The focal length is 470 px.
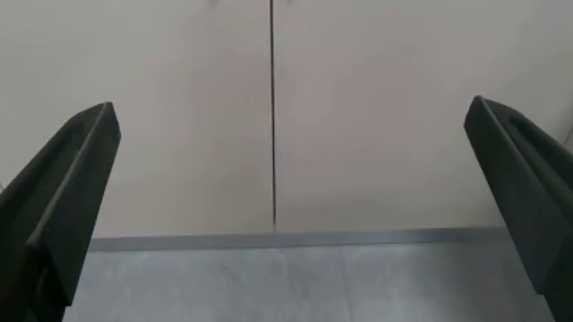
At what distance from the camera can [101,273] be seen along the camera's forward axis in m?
0.855

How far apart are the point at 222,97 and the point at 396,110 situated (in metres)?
0.221

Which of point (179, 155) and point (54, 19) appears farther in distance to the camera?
point (179, 155)

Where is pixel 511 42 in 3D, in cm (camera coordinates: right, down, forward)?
(25.6, -13.6, 54.1)

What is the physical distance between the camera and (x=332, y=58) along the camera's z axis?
0.541 m

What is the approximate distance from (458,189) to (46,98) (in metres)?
0.594

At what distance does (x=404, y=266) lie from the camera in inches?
34.80

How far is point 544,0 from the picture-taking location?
0.506m

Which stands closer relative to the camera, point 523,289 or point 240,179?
point 240,179

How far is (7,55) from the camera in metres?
0.505

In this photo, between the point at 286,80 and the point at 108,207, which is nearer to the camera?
the point at 286,80

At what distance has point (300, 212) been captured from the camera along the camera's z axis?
0.749m

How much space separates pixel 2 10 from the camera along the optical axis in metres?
0.466

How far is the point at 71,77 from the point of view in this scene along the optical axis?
0.532 m

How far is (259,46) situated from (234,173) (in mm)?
216

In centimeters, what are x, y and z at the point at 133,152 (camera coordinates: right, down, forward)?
(-21.1, -1.2, 62.7)

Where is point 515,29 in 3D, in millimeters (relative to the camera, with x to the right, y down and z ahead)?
(256, -148, 529)

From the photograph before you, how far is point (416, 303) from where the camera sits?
827mm

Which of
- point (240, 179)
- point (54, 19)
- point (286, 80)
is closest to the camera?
point (54, 19)

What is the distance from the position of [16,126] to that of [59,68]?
12.0 cm

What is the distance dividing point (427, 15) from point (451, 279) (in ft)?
1.748

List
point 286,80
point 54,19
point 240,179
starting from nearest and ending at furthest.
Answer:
point 54,19, point 286,80, point 240,179

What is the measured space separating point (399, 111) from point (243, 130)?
0.665 feet
